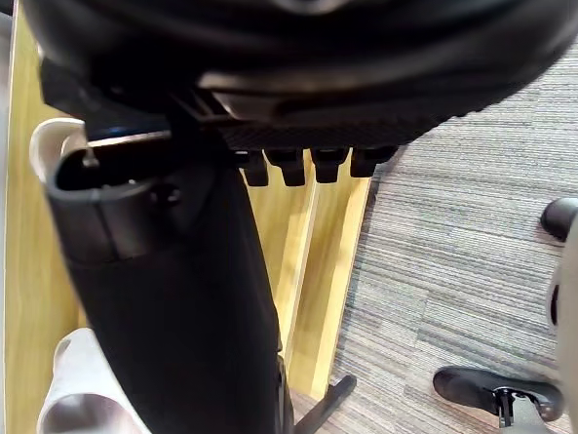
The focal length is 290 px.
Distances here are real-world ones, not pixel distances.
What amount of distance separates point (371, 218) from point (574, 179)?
12.76 inches

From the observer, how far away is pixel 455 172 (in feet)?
1.754

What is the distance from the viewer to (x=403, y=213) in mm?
584

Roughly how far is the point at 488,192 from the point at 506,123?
0.390 ft

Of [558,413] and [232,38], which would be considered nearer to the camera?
[232,38]

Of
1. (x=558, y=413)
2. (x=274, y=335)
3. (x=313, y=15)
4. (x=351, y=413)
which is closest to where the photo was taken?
(x=313, y=15)

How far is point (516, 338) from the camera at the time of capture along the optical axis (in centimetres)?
47.4

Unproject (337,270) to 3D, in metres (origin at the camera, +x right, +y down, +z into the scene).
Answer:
(0.094, 0.102, 0.553)

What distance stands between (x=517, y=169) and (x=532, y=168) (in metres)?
0.021

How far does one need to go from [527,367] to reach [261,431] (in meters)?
0.592

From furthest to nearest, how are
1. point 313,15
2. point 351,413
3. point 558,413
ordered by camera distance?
point 351,413, point 558,413, point 313,15

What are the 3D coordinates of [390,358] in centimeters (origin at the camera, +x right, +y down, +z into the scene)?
(20.8, 28.9, 58.9)

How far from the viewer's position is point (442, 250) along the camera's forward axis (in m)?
0.543

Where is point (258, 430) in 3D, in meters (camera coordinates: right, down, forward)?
(-0.007, 0.051, 0.069)

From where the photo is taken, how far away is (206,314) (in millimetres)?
54

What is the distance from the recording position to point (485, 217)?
507 mm

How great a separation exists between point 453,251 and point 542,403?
0.264 metres

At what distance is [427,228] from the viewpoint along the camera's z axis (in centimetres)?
55.7

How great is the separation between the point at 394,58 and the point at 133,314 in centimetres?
5.6

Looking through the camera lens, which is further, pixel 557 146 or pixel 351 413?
pixel 351 413

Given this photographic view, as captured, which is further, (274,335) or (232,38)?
(274,335)

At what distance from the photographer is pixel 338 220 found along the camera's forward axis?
1.782ft

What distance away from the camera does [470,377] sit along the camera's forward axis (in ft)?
1.632
